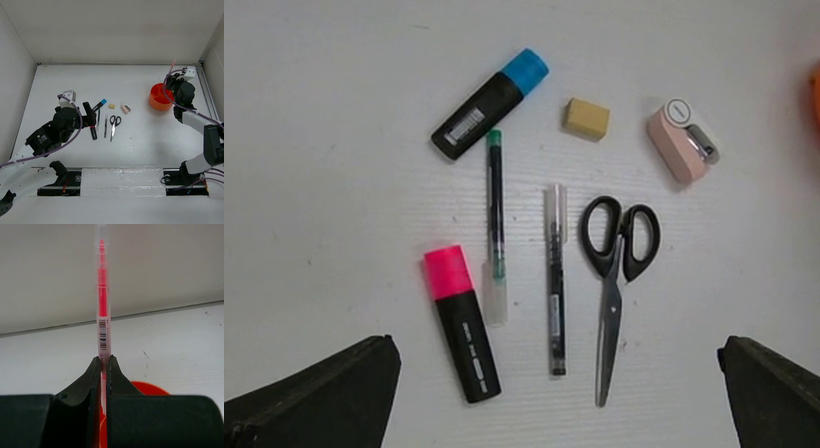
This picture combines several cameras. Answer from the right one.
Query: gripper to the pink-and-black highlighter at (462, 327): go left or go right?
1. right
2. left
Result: 2
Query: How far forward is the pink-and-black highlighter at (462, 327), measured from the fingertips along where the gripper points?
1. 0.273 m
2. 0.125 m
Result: 2
